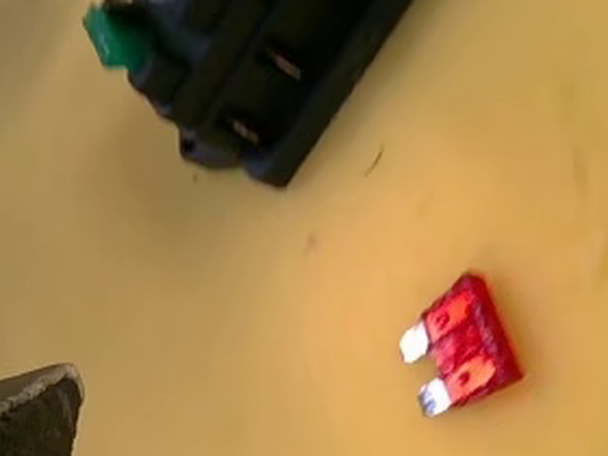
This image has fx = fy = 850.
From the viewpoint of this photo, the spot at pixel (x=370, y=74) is 165 mm away.
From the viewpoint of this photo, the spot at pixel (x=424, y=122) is 152 mm away.
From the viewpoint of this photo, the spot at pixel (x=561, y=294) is 125 mm away.
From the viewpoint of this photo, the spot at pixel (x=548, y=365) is 124 mm away.
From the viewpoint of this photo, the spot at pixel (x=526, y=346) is 127 mm away.
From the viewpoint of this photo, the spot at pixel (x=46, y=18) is 268 mm away.
